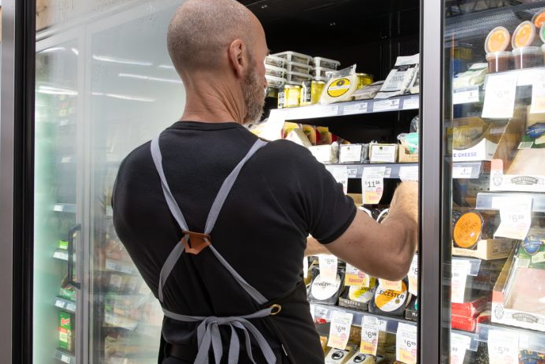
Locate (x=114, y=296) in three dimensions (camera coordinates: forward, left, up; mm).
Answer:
(2449, 635, -462)

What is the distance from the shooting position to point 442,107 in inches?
60.4

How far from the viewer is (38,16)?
1818mm

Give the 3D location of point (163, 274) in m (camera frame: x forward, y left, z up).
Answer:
(1.38, 0.25, -0.21)

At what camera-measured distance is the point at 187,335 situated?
1387 millimetres

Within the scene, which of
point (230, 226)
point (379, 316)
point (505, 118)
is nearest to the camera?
point (230, 226)

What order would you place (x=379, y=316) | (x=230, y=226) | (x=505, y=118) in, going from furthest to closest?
1. (x=379, y=316)
2. (x=505, y=118)
3. (x=230, y=226)

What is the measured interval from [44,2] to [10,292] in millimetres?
855

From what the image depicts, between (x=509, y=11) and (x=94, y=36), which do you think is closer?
(x=509, y=11)

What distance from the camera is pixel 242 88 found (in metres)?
1.48

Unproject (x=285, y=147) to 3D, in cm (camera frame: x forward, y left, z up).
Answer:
(132, -3, 8)

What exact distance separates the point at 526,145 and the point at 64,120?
1.64 metres

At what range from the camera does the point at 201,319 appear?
1366mm

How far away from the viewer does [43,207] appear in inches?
93.8

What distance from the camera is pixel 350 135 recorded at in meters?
2.82

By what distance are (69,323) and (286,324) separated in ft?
5.44

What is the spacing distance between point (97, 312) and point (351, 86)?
1.35 meters

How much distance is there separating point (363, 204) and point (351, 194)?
0.65ft

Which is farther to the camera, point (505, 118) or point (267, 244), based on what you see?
point (505, 118)

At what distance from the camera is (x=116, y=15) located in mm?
2223

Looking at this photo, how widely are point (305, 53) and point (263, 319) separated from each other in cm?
200

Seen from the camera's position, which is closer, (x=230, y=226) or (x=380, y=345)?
(x=230, y=226)

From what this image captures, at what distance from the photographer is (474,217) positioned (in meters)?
1.82
